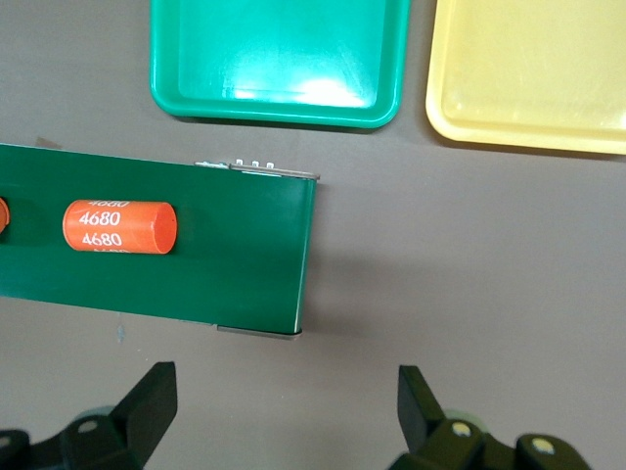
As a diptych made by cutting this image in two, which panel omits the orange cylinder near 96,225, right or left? right
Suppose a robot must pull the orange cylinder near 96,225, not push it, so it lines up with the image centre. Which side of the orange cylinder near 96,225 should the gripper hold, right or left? right
